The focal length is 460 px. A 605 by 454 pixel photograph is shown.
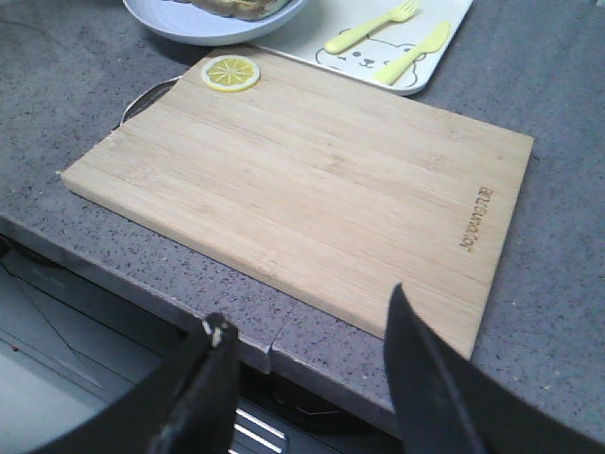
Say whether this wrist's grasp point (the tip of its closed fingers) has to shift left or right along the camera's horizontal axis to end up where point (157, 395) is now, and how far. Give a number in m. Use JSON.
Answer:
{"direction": "left", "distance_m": 0.026}

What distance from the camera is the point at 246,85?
44.9cm

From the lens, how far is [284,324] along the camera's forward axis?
31.3cm

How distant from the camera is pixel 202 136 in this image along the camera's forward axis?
1.327 feet

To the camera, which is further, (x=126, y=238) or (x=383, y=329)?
(x=126, y=238)

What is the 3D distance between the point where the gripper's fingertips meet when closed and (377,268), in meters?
0.215

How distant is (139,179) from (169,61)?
0.632ft

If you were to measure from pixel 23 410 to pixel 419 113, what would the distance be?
1.032 meters

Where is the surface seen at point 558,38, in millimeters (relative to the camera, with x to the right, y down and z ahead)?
(315, -216, 571)

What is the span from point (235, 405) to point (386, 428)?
227 mm

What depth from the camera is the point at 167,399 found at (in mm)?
76

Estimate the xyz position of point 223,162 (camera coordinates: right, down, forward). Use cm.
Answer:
(-6.3, -4.5, 38.5)

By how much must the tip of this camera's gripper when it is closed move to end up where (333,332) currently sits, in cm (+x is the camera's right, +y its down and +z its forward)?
(1.9, 4.6, 19.4)

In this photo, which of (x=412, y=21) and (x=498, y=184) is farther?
(x=412, y=21)

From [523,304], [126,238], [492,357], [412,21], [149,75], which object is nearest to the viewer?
[492,357]

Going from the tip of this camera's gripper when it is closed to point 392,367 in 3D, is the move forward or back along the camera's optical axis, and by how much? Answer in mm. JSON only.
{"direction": "back", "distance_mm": 18}

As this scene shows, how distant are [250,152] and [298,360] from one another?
17.9 cm

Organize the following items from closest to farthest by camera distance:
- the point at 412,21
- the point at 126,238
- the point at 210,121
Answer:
the point at 126,238 → the point at 210,121 → the point at 412,21

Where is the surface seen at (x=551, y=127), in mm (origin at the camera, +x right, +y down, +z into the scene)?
(246, -87, 459)

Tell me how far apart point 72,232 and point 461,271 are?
28.8 centimetres

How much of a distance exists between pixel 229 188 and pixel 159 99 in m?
0.134

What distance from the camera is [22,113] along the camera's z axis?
440 mm

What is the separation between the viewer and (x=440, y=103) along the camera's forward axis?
18.73 inches

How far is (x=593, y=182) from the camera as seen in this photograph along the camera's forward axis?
41.3 cm

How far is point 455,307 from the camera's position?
308mm

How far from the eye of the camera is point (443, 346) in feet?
0.297

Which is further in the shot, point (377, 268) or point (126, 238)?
point (126, 238)
